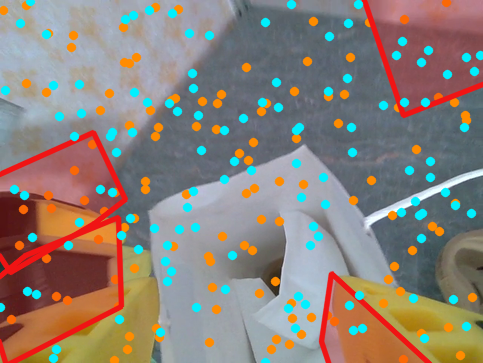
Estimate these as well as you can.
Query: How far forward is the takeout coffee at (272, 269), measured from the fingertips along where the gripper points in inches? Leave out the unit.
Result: 8.3
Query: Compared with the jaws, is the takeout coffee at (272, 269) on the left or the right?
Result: right
